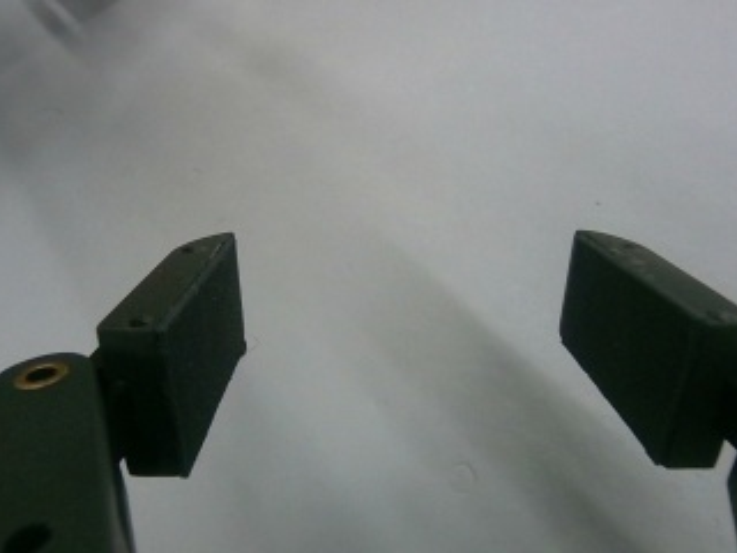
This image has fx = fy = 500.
The distance from the camera to the spot at pixel (x=480, y=332) is 140 millimetres.
Looking through the camera, the spot at pixel (x=546, y=418) is about 124 millimetres away.
Of the spot at pixel (x=238, y=429) and the spot at pixel (x=537, y=517), the one sitting further away is the spot at pixel (x=238, y=429).
The spot at pixel (x=445, y=408) has a depth from the camera of 132 millimetres.
